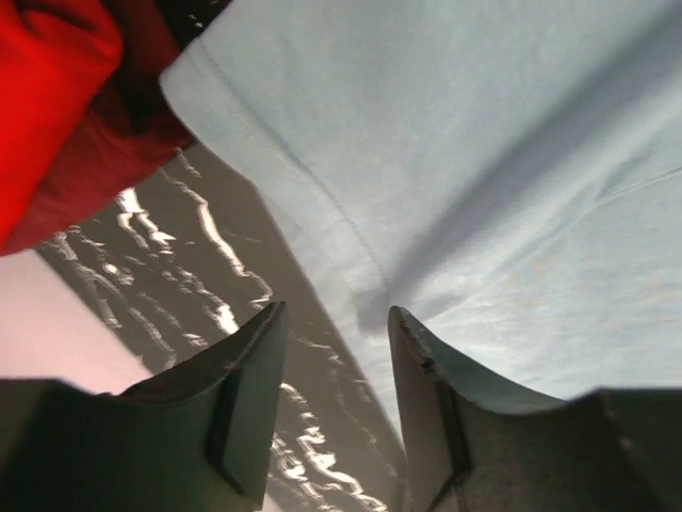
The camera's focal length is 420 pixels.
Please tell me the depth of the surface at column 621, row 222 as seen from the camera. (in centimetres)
17.0 cm
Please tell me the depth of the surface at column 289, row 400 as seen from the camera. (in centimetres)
31.0 cm
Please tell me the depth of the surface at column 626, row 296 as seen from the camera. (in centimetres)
18.9 cm
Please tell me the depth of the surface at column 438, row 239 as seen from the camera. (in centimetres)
19.7 cm
